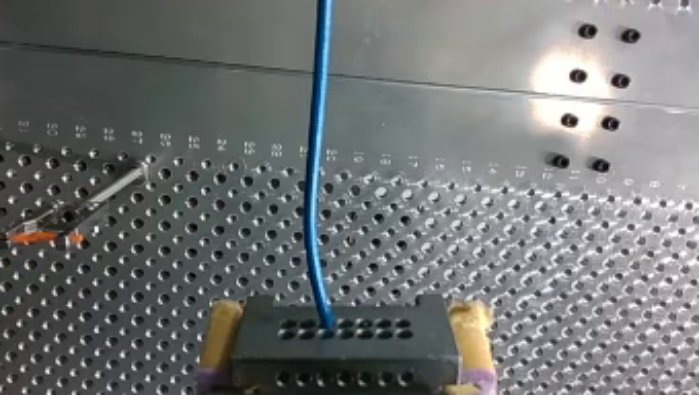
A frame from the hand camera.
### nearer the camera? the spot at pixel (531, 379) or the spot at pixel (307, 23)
the spot at pixel (307, 23)

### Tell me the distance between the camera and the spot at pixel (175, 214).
around 46.1 cm

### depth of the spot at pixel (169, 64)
around 43.3 cm

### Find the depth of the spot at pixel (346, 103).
around 44.3 cm

